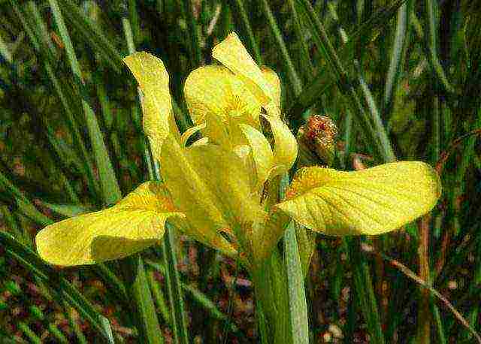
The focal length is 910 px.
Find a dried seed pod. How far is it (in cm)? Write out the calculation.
Pixel: (317, 141)
Endpoints: (313, 164), (322, 116)
Apparent span = √((322 − 313)² + (164 − 116)²) = 49 px
Real span ≈ 1.1 cm
Depth = focal length × real span ÷ apparent span = 910 × 1.1 ÷ 49 = 20.4 cm
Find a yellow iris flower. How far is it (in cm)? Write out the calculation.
Pixel: (234, 174)
Endpoints: (36, 237), (433, 171)
Apparent span = √((433 − 36)² + (237 − 171)²) = 402 px
Real span ≈ 8.1 cm
Depth = focal length × real span ÷ apparent span = 910 × 8.1 ÷ 402 = 18.3 cm
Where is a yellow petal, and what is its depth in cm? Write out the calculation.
Pixel: (361, 197)
Endpoints: (277, 206), (440, 190)
Apparent span = √((440 − 277)² + (206 − 190)²) = 164 px
Real span ≈ 3.1 cm
Depth = focal length × real span ÷ apparent span = 910 × 3.1 ÷ 164 = 17.2 cm
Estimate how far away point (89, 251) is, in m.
0.18
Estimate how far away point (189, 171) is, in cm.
17.7
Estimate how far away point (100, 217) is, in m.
0.18
